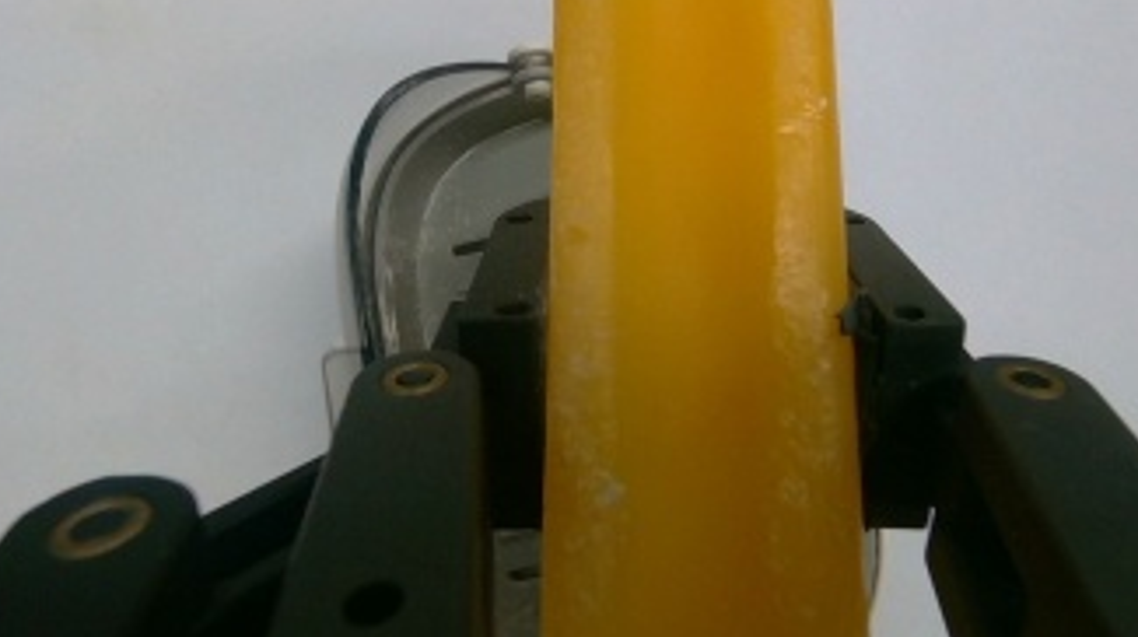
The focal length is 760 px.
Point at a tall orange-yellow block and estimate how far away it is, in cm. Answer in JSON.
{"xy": [705, 603], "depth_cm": 7.5}
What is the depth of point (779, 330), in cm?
8.1
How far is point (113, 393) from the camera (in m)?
0.161
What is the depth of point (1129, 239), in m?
0.216
